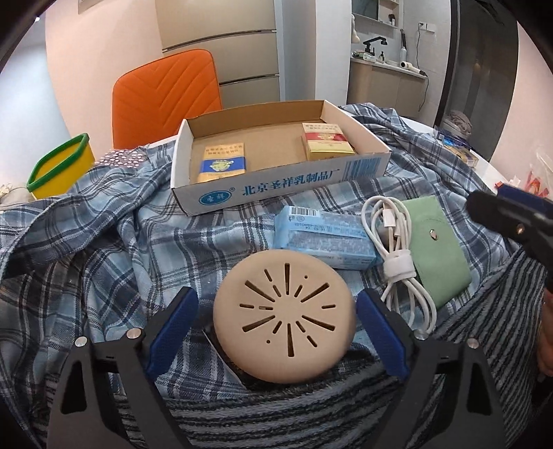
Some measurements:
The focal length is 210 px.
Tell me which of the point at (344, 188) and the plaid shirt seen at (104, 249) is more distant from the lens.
the point at (344, 188)
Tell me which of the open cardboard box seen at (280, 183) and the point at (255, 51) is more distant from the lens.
the point at (255, 51)
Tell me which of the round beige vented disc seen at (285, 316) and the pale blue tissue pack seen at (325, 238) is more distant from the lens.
the pale blue tissue pack
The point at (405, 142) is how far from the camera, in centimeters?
26.9 cm
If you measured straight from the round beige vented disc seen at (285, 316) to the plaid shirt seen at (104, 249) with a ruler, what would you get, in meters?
0.183 m
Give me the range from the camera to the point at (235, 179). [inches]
7.2 in
